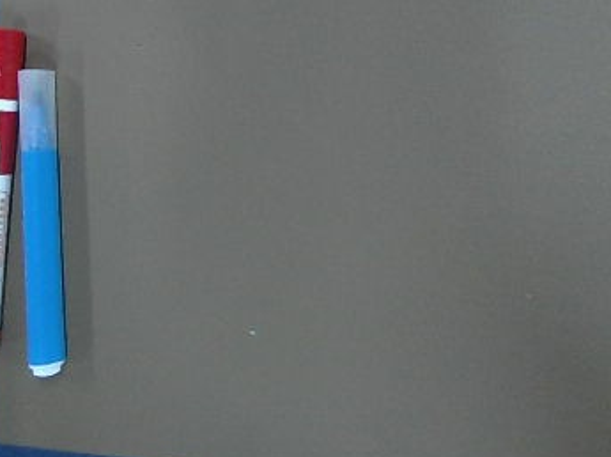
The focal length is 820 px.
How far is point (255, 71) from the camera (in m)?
0.346
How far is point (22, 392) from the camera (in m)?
0.369
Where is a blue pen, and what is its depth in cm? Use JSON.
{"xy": [34, 82], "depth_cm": 35.4}
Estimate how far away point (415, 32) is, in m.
0.333
